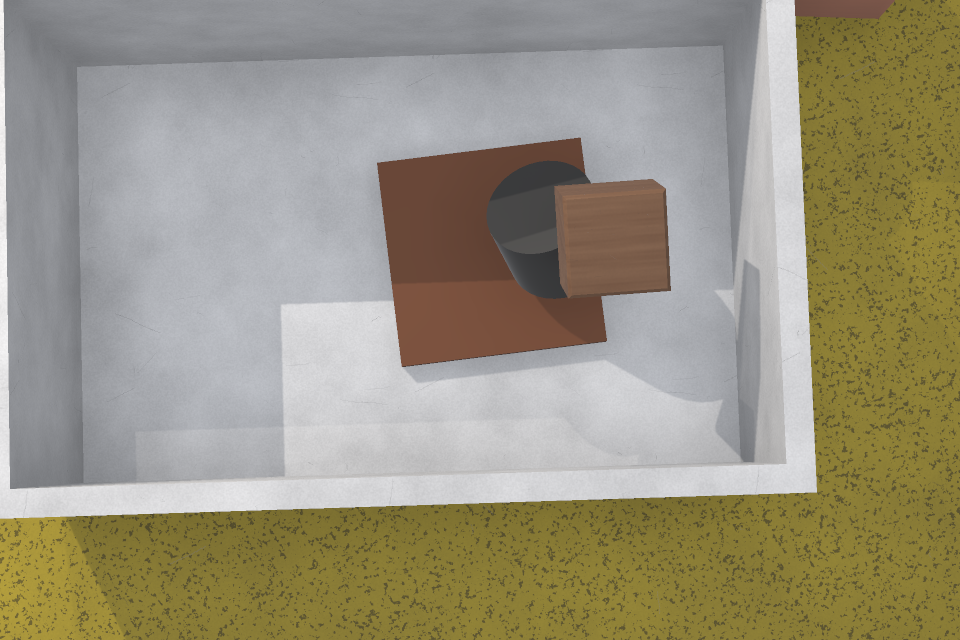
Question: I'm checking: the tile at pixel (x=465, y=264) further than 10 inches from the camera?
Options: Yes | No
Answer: Yes

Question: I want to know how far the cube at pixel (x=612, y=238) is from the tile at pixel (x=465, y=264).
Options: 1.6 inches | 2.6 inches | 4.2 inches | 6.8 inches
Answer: 4.2 inches

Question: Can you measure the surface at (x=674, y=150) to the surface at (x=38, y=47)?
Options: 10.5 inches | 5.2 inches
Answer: 10.5 inches

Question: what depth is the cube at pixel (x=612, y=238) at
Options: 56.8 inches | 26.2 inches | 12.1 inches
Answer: 26.2 inches

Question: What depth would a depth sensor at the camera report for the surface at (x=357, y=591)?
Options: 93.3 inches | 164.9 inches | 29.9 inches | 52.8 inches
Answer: 29.9 inches

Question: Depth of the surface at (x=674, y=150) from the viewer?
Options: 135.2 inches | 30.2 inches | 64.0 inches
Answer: 30.2 inches

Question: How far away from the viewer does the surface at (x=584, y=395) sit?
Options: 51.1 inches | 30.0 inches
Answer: 30.0 inches

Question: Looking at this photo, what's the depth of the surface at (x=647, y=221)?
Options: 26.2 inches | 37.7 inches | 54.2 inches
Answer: 26.2 inches

